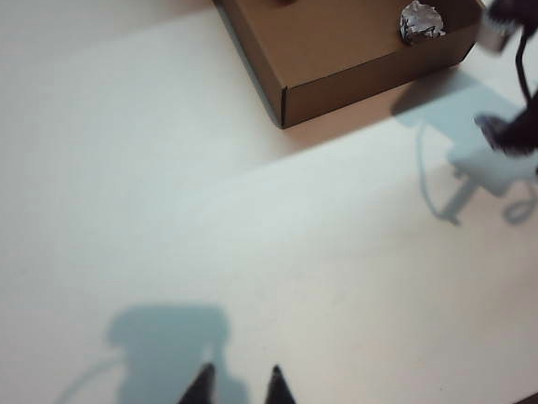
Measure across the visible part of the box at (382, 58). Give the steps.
Physical size ≈ 22.4 cm
Opposite edges: (242, 58), (464, 58)
Size in the image = 464 - 242 = 222 px
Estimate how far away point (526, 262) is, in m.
0.370
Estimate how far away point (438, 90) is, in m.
0.428
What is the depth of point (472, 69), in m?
0.438
